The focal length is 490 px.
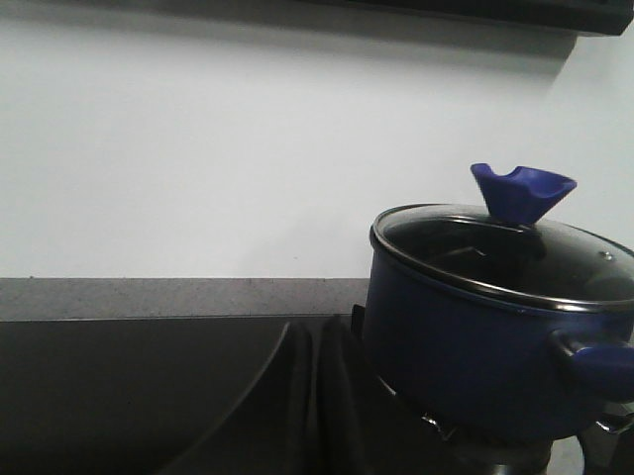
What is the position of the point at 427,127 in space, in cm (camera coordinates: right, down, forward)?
(12.6, -10.4, 56.3)

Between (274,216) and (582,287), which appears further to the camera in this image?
(274,216)

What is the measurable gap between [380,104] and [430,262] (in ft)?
1.029

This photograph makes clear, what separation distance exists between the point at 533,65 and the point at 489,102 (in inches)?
2.50

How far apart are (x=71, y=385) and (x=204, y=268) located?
21.2 centimetres

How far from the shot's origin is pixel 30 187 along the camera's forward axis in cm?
50.0

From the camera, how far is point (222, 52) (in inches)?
19.41

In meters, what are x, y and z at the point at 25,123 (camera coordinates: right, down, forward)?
(-0.284, -0.092, 0.479)

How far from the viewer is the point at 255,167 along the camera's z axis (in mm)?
537

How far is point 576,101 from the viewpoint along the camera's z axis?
1.938 feet

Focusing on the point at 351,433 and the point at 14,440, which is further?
the point at 14,440

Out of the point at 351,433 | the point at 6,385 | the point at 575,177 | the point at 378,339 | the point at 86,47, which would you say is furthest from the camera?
the point at 575,177

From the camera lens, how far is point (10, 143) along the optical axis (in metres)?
0.482

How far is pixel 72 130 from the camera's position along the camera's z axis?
1.603ft

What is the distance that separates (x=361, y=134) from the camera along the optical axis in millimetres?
549

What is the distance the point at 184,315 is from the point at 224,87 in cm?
23.4

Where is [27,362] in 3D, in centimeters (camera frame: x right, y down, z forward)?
(-23.3, 11.6, 39.5)

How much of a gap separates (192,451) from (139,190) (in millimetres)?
496

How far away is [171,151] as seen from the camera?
1.684 ft

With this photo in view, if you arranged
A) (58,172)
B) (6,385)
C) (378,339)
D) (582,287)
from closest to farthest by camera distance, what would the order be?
(582,287)
(378,339)
(6,385)
(58,172)

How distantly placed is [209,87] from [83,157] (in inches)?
5.74

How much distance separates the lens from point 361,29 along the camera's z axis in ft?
1.686
